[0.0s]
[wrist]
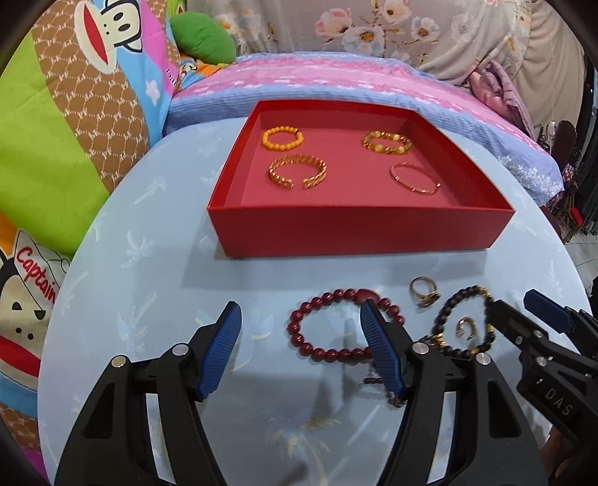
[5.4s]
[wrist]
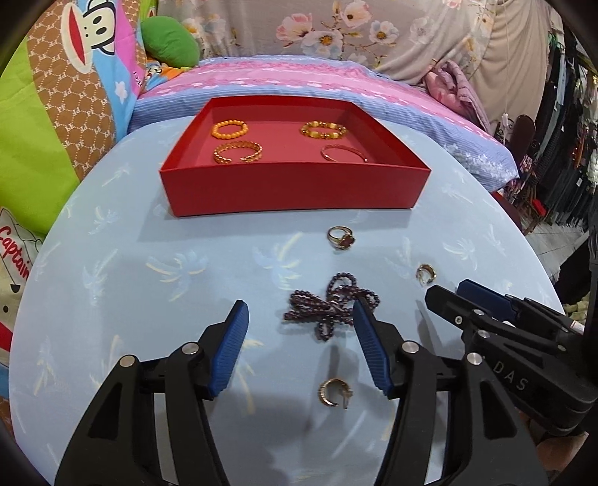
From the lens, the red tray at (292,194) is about 18.7 cm away.
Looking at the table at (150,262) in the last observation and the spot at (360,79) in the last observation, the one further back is the spot at (360,79) in the last observation.
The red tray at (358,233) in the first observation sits 14.5 cm from the camera.
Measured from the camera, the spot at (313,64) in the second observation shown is 84.2 cm away.
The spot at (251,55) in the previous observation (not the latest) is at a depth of 81.5 cm.
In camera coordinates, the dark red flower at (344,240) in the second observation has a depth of 17.7 cm.
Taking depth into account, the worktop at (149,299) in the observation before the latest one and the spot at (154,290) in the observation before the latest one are 0.8 cm apart.
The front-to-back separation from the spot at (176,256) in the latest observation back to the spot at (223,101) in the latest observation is 14.7 cm.
